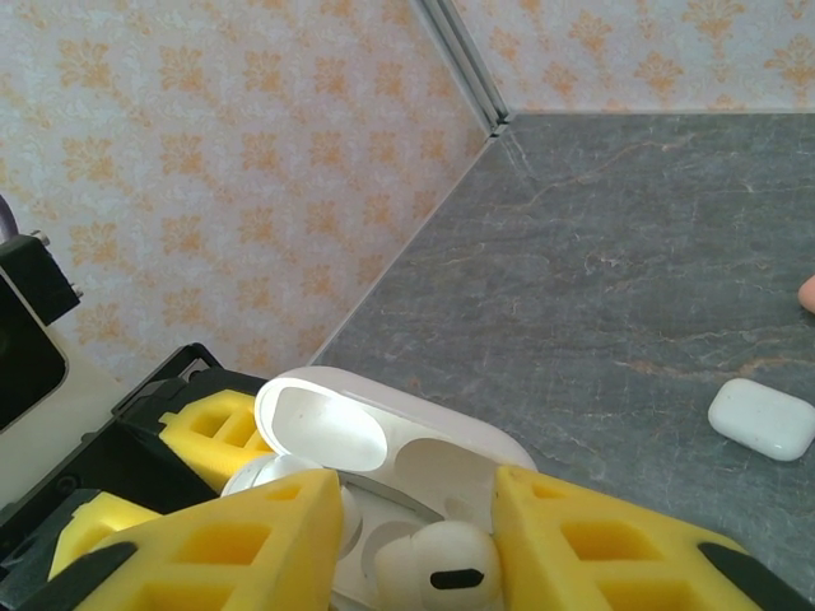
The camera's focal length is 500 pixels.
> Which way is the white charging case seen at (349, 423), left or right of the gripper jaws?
The white charging case seen at (349, 423)? left.
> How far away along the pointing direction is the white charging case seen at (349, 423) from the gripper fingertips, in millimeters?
About 19 mm.
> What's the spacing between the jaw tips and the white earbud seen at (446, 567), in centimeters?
Around 1.7 cm to the white earbud seen at (446, 567).
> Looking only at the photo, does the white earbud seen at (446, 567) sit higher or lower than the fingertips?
The white earbud seen at (446, 567) is lower in the photo.
